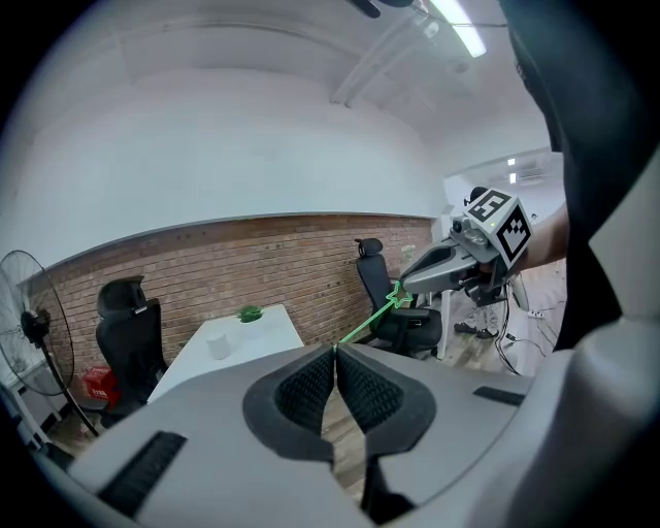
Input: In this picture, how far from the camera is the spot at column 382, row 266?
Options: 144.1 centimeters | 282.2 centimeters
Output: 144.1 centimeters
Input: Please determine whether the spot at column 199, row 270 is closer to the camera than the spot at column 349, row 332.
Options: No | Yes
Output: Yes
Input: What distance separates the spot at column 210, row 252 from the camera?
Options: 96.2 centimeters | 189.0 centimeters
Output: 96.2 centimeters
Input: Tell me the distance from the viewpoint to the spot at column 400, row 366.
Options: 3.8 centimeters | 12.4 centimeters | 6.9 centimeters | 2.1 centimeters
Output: 6.9 centimeters
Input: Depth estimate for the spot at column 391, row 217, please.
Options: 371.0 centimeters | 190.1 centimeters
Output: 190.1 centimeters
